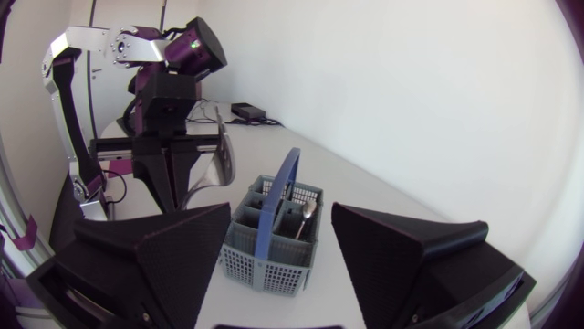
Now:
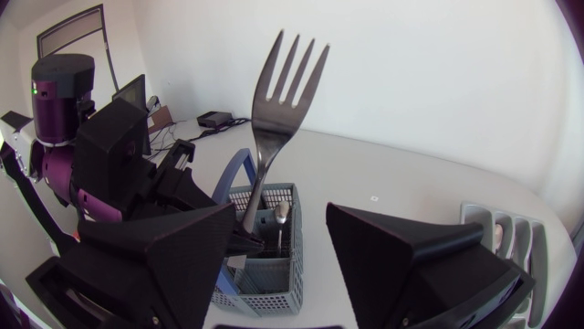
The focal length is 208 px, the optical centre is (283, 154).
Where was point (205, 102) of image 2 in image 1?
[242, 93]
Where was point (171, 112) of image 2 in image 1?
[203, 88]
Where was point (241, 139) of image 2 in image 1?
[269, 138]
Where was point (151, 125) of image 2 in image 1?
hidden
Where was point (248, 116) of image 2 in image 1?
[280, 120]
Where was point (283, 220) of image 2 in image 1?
[307, 216]
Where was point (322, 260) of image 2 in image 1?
[323, 259]
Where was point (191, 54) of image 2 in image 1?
[245, 44]
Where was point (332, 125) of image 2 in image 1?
[354, 154]
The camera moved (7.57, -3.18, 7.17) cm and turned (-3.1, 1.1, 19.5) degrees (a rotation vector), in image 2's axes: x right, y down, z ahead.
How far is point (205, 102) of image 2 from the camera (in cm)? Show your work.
Match in image 1: (242, 93)
Lens distortion: too large to triangulate
Depth ~ 137.7 cm
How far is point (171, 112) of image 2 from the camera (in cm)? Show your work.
Match in image 1: (203, 88)
Lens distortion: too large to triangulate
Depth ~ 204.0 cm
